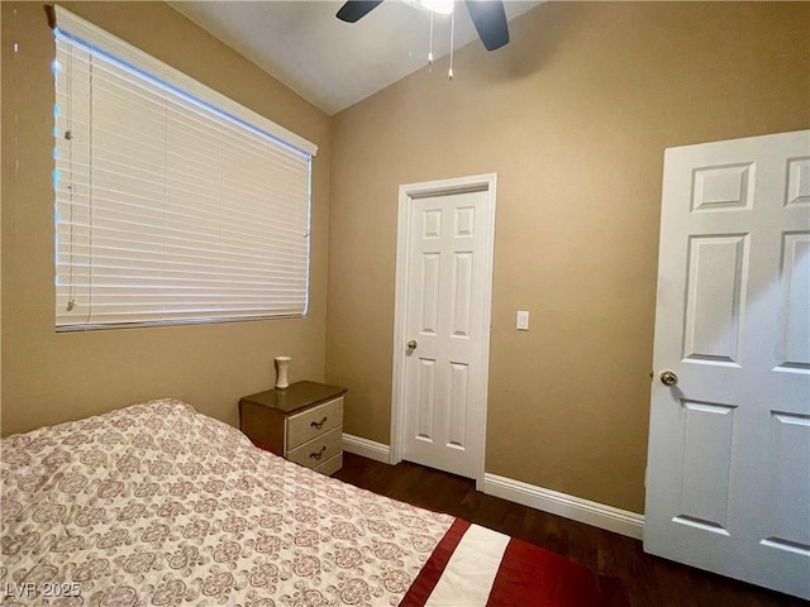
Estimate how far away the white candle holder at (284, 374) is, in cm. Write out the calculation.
Endpoints: (283, 356), (283, 389)
Real size ≈ 23.3 cm
Size in pixels = 389 − 356 = 33 px
Focal length ≈ 340 px
Distance = focal length × real size ÷ size in pixels = 340 × 23.3 ÷ 33 = 240.1 cm
